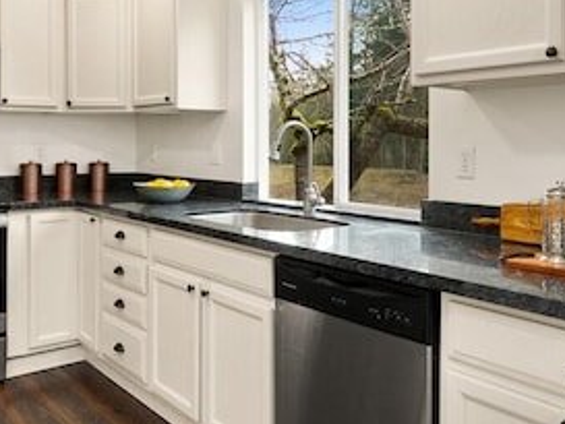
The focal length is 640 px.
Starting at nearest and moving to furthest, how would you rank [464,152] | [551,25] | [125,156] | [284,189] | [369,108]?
[551,25] → [464,152] → [369,108] → [284,189] → [125,156]

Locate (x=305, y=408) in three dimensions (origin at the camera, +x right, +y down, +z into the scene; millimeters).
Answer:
(70, 596, 2062)

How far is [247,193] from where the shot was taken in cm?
353

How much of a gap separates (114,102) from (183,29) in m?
0.74

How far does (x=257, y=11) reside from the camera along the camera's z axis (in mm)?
3478

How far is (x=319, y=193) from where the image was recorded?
118 inches

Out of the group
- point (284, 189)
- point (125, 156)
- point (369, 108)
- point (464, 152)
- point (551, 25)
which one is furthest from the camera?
point (125, 156)

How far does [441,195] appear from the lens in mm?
2429

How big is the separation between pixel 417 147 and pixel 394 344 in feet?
3.71

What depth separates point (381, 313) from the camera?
1.76m

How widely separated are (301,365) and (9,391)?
6.11 feet

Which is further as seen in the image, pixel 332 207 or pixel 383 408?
pixel 332 207

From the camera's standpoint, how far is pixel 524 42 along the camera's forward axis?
1765 mm

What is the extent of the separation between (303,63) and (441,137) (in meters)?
1.07

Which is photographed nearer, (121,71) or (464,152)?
(464,152)

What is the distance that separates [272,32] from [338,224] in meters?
1.30

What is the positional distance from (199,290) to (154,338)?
0.48 metres

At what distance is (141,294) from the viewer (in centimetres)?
296

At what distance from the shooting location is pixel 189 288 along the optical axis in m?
2.59

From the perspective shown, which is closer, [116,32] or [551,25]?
[551,25]

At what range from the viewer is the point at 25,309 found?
340cm

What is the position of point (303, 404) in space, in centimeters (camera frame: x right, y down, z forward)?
(6, 59, 207)

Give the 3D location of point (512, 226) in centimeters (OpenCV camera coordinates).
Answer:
(74, 4, 210)
